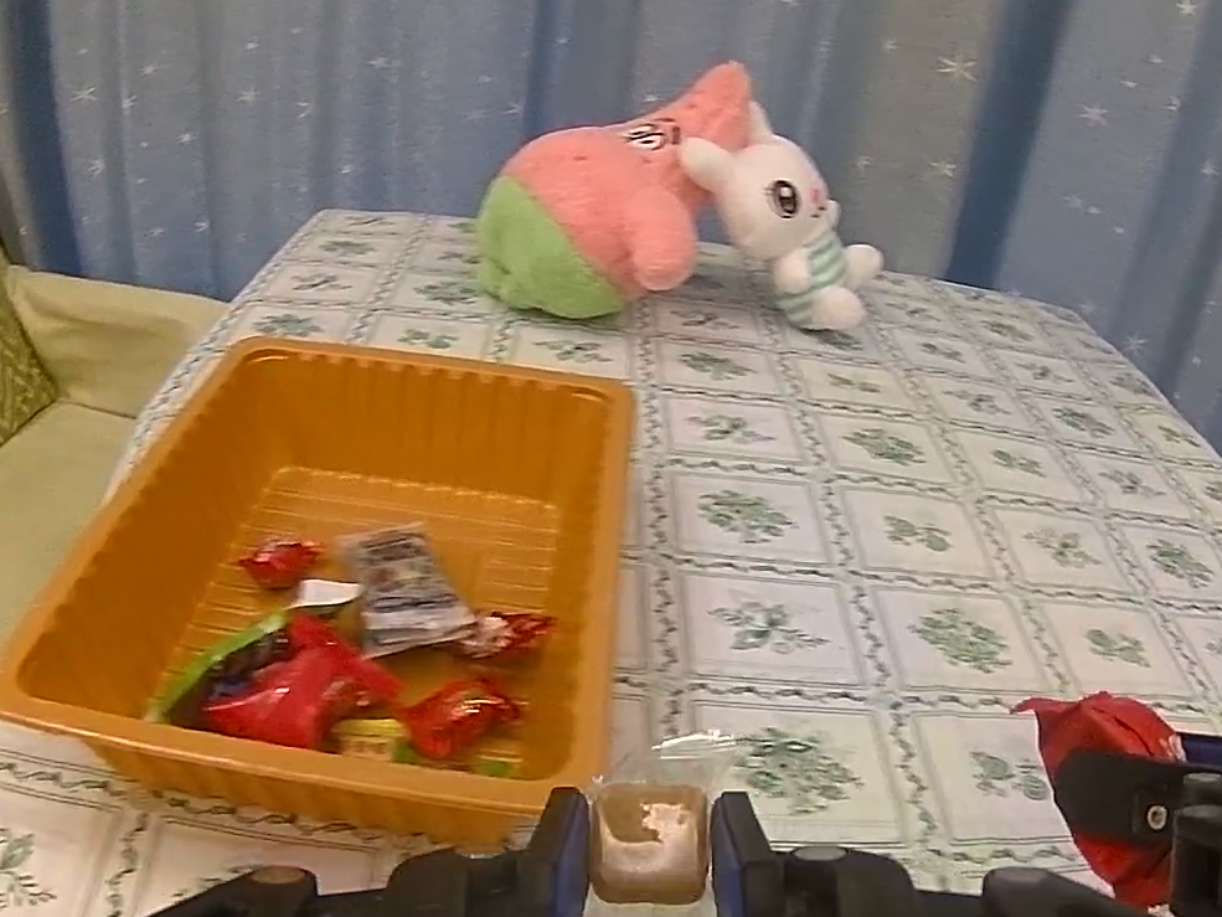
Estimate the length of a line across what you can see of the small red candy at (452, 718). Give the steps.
True span ≈ 4.2 cm
Opposite edges: (409, 743), (502, 691)
Span in pixels = √((502 - 409)² + (743 - 691)²) = 107 px
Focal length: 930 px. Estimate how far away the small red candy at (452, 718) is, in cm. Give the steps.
Distance = focal length × true span / span in pixels = 930 × 4.2 / 107 = 36.5 cm
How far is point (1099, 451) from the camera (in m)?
0.65
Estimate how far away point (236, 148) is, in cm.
102.1
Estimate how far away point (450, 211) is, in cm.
102.5
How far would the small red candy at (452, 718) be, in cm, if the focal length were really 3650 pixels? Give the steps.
Distance = focal length × true span / span in pixels = 3650 × 4.2 / 107 = 143.3 cm
